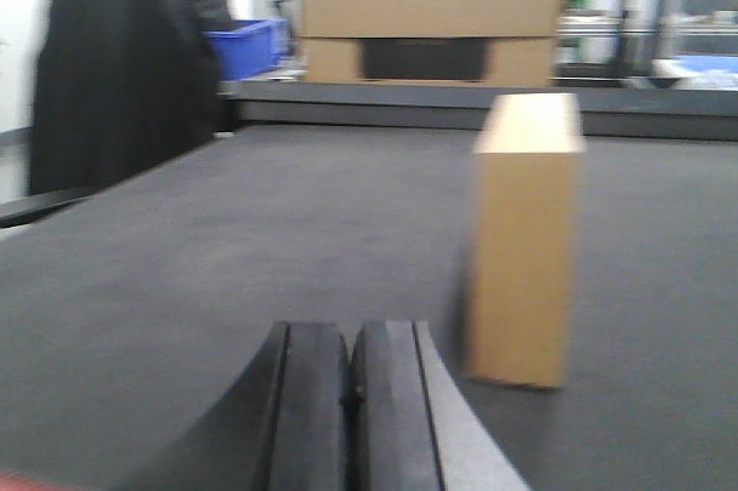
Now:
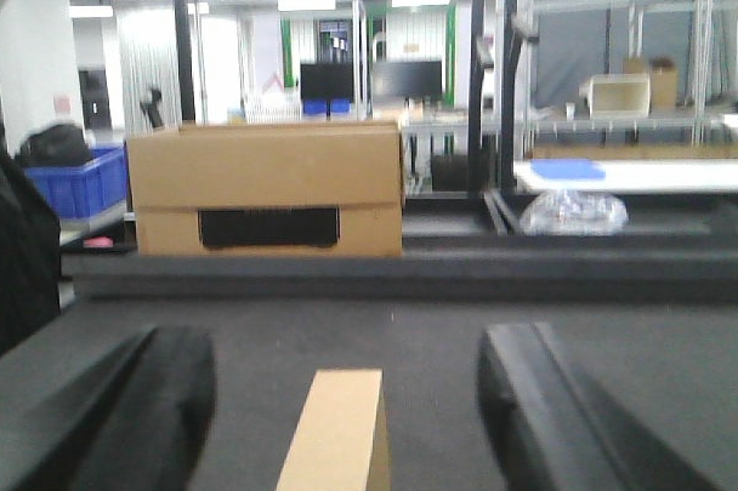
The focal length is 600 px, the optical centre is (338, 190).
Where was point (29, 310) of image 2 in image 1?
[204, 135]
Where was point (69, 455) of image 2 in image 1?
on the gripper
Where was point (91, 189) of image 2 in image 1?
[242, 53]
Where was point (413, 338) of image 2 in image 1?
hidden
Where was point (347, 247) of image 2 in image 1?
[496, 82]
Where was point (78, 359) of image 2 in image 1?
[261, 150]
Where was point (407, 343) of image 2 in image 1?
hidden
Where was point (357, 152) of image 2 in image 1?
out of view
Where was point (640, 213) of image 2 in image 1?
out of view
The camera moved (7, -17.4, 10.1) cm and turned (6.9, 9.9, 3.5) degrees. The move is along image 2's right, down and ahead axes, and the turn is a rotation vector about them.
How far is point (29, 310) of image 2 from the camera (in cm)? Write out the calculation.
Same point in image 1: (204, 135)
Lens distortion: small
Corrected for the turn = (204, 135) rotated by (-6.9, -9.9, -3.5) degrees = (89, 219)
Shift in y = 219 - 310 = -91 px
Pixels from centre = 219 - 190 = 29 px
Depth = (focal length * move down - pixels from centre * move ahead) / shift = (600 * (-17.4) - 29 * 10.1) / (-91) = (-10440 - 292.9) / (-91) = -10732.9 / (-91) = 117.9 cm
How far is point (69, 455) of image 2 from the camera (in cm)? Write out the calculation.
Same point in image 1: it moves with the camera, so can't triangulate
Depth by eye ~ 7.0 cm
